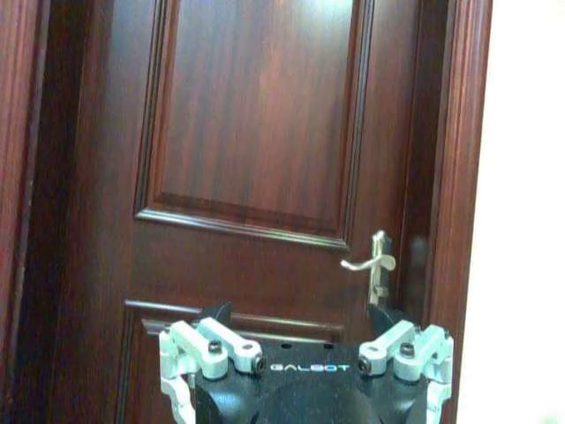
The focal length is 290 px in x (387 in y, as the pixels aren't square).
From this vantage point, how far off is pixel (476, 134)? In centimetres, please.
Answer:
53.3 centimetres
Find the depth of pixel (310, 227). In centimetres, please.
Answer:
60.9 centimetres
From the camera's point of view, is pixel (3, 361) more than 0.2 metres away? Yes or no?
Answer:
Yes
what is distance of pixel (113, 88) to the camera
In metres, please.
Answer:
0.558 metres
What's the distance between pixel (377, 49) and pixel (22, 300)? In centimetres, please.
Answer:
74.7 centimetres
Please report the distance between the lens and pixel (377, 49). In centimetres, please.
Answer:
63.2 centimetres
